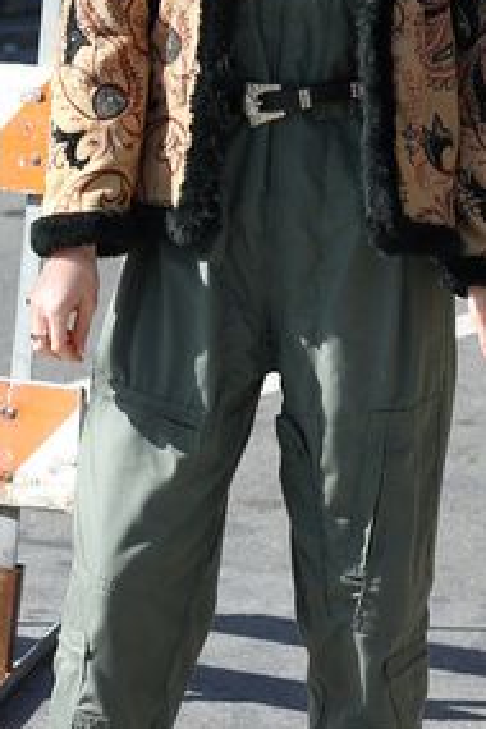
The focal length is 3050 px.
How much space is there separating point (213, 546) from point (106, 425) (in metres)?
0.23

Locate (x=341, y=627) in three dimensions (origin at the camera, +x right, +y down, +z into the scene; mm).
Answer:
(142, 379, 4430)

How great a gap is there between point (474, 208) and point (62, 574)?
2951 mm

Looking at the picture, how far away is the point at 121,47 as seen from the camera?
4.37 meters

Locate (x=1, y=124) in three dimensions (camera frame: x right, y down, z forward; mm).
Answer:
(-457, -454, 5750)

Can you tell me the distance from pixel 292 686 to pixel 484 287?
1.95m

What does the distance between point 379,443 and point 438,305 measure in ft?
0.77

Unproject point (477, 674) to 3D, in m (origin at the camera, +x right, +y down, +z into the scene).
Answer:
(0.48, 0.64, 6.38)

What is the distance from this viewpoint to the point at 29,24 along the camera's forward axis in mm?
26835

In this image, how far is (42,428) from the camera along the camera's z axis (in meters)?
5.75

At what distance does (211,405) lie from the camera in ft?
14.4

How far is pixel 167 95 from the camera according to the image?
4.36 metres

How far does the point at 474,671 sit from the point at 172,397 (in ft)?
7.14

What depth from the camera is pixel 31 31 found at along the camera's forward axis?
25829 mm

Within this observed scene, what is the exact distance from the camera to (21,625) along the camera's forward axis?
6620mm

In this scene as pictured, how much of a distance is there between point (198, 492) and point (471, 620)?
2529 millimetres

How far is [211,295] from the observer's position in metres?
4.36

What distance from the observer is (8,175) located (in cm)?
576
